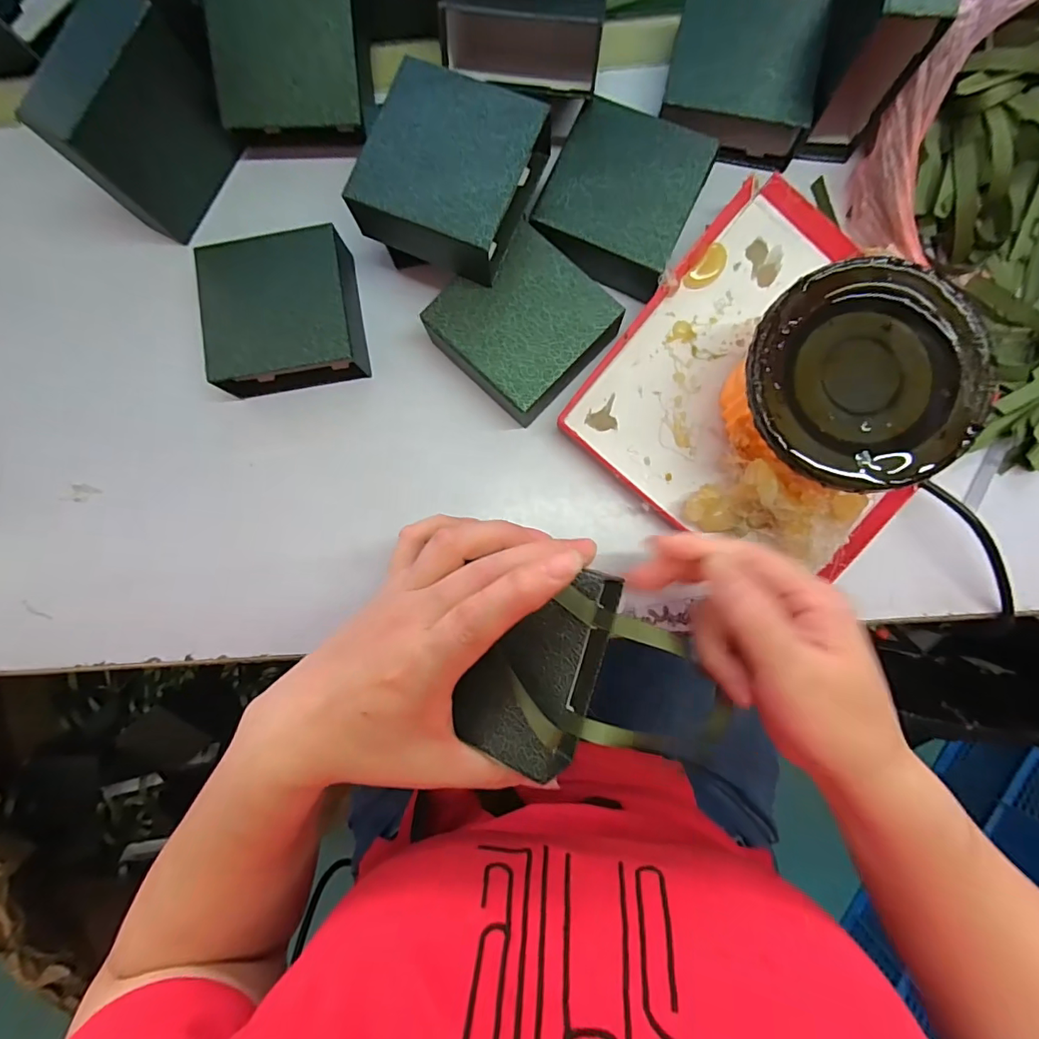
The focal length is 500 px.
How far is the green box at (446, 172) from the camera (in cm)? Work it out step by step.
Edge pixels: (484, 81), (408, 256)
Physical span ≈ 11.3 cm
Span in pixels = √((484 − 408)² + (256 − 81)²) = 191 px
Depth = focal length × physical span / span in pixels = 500 × 11.3 / 191 = 29.6 cm
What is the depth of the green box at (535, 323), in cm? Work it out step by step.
Edge pixels: (575, 264), (468, 376)
Physical span ≈ 10.0 cm
Span in pixels = √((575 − 468)² + (376 − 264)²) = 155 px
Depth = focal length × physical span / span in pixels = 500 × 10.0 / 155 = 32.3 cm
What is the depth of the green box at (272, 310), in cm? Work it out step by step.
Edge pixels: (200, 326), (360, 298)
Physical span ≈ 10.8 cm
Span in pixels = √((360 − 200)² + (326 − 298)²) = 162 px
Depth = focal length × physical span / span in pixels = 500 × 10.8 / 162 = 33.3 cm
